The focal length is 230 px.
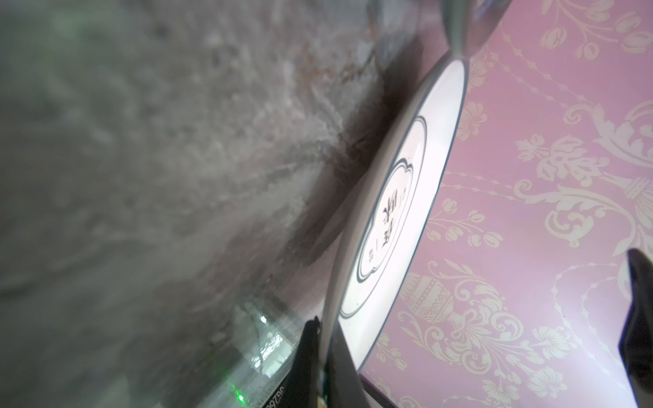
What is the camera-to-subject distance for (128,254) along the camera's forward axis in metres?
0.031

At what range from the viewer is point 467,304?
0.382 meters

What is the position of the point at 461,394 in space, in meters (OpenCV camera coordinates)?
(0.249, 0.330, 0.415)

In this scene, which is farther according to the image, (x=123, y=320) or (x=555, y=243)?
(x=555, y=243)

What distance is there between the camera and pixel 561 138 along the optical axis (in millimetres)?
298

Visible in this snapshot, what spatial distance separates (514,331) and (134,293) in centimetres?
49.1

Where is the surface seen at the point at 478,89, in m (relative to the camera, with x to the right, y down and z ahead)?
(0.224, -0.150, 0.331)

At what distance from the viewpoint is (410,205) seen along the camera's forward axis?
0.168 meters

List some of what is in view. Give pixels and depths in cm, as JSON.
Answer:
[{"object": "white dark-rimmed plate", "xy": [406, 197], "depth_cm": 15.7}]

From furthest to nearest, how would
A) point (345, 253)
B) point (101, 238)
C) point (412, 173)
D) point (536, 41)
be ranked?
point (536, 41) > point (412, 173) > point (345, 253) > point (101, 238)

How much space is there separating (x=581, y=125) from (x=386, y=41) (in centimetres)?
38.5

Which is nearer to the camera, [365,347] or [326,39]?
[326,39]

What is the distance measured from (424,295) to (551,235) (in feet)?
0.662

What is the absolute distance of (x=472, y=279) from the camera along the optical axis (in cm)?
37.2

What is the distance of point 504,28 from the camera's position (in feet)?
1.016

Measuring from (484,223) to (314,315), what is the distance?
322 millimetres

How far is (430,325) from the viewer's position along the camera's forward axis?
419mm

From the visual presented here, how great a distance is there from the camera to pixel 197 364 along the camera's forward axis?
0.200 ft
